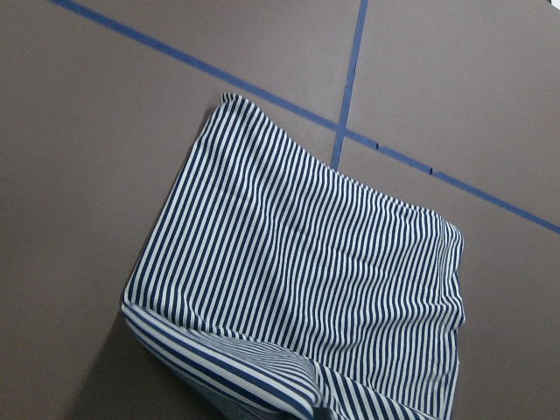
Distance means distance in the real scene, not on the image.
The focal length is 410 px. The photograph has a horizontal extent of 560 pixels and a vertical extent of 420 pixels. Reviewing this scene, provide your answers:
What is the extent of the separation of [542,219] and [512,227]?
65 millimetres

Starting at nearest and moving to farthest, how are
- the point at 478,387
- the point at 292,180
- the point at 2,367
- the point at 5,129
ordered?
the point at 2,367, the point at 5,129, the point at 292,180, the point at 478,387

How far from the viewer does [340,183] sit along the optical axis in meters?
0.427

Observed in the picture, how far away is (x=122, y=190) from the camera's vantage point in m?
0.345

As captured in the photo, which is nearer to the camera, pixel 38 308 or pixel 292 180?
pixel 38 308

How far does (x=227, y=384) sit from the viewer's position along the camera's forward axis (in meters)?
0.244

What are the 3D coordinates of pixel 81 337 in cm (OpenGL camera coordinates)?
(-15.1, -9.5, -30.9)

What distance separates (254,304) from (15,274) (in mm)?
185

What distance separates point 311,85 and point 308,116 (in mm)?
39

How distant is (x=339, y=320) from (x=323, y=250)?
0.221 ft

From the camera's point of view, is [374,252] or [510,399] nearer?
[374,252]

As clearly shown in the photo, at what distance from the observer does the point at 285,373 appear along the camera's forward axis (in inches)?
9.69

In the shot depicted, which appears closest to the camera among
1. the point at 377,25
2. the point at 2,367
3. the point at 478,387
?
the point at 2,367

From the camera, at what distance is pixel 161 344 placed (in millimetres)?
278

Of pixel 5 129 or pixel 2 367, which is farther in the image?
pixel 5 129

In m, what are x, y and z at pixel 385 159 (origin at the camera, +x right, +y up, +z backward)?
(0.119, 0.060, -0.463)

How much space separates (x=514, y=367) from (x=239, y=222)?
14.30 inches

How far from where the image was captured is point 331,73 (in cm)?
46.2

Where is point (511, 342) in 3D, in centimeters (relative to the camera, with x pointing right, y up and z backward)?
(26.9, -15.2, -47.3)

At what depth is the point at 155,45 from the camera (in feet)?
1.274

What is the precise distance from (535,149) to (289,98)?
38.3 cm

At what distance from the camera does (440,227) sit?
1.516ft

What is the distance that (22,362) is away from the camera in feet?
0.954
